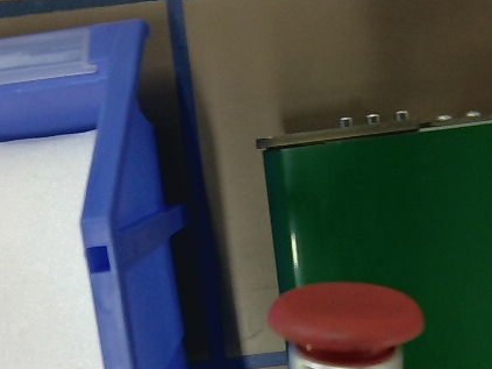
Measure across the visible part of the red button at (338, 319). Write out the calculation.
Real span ≈ 3.8 cm
Edge pixels: (269, 316), (423, 324)
Span in the image = √((423 - 269)² + (324 - 316)²) = 154 px
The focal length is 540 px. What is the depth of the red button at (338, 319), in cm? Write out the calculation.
Depth = focal length · real span / span in the image = 540 · 3.8 / 154 = 13.3 cm
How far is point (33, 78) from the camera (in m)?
0.263
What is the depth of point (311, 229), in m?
0.263
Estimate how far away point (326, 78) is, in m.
0.320
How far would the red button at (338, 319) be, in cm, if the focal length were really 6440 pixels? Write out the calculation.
Depth = focal length · real span / span in the image = 6440 · 3.8 / 154 = 158.9 cm
